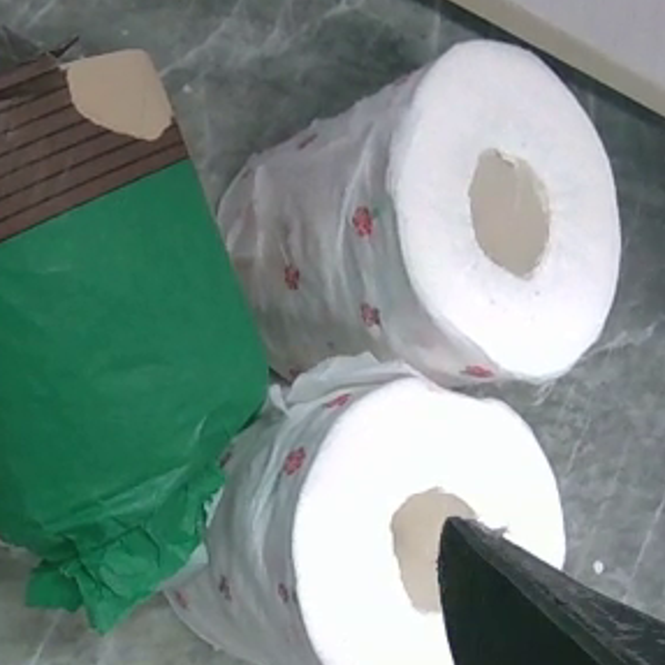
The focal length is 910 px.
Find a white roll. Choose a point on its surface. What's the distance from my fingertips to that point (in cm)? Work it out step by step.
Where the fingertips would meet: pixel (229, 540), depth ~ 14.9 cm
White roll: pixel (434, 228), depth ~ 28.3 cm
Forward = object depth - fingertip depth = 28.3 - 14.9 = 13.4 cm
Right of the fingertips ~ 6.5 cm
Down from the fingertips ~ -8.0 cm
Straight-line distance = sqrt(forward**2 + right**2 + down**2) = sqrt(13.4**2 + 6.5**2 + (-8.0)**2) = 16.9 cm
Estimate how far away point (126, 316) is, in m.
0.25
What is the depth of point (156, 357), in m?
0.25
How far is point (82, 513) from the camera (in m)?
0.25
